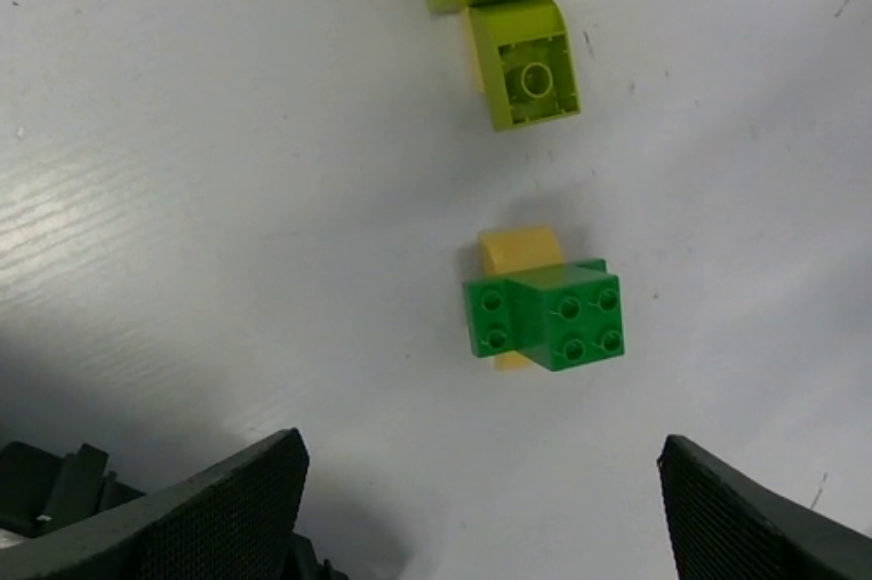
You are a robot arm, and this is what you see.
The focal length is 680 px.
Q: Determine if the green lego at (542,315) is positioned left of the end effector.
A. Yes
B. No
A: B. No
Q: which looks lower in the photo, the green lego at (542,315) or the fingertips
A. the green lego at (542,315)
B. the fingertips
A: B. the fingertips
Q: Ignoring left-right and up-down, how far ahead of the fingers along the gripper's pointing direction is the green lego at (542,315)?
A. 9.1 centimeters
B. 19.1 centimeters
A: A. 9.1 centimeters
